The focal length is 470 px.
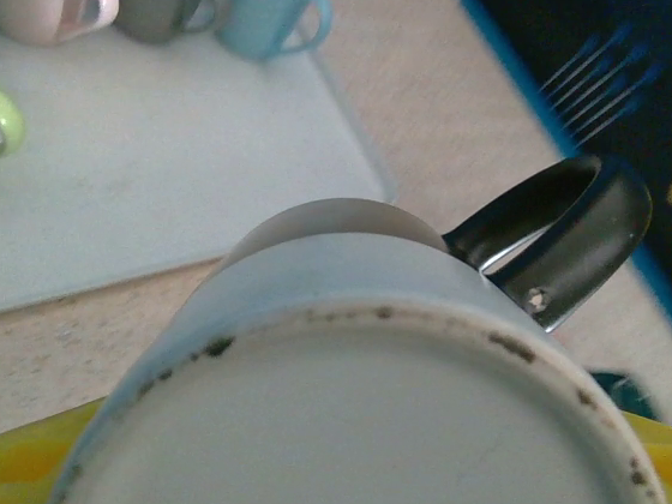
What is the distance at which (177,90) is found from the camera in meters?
0.392

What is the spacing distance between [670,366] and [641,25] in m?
0.448

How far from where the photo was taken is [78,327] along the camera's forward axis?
278 mm

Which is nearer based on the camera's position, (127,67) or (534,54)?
(127,67)

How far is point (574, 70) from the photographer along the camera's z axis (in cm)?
69.5

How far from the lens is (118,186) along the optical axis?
0.328 m

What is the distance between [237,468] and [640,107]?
2.498 feet

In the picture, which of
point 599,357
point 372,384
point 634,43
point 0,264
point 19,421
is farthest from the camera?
point 634,43

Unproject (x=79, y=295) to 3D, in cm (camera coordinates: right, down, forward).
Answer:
(-15.7, 2.7, 28.7)

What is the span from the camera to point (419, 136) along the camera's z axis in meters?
0.525

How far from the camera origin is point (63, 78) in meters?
0.347

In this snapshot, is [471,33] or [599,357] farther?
[471,33]

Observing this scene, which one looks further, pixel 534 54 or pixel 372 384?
pixel 534 54

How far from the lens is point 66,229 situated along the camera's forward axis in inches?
11.75

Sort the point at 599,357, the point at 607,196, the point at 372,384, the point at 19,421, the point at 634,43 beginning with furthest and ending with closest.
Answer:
the point at 634,43
the point at 599,357
the point at 19,421
the point at 607,196
the point at 372,384

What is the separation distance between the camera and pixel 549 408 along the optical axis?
53 millimetres

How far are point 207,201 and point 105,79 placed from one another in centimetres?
12.6

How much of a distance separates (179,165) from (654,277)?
655 mm

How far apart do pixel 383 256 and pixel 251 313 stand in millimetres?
21

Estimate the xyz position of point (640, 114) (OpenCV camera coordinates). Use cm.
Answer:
(42.5, -19.2, 63.8)

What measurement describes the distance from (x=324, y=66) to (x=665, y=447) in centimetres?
48.8

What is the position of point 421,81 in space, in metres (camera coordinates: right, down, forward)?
(0.108, -0.214, 0.583)

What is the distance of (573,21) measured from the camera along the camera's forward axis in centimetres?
68.4
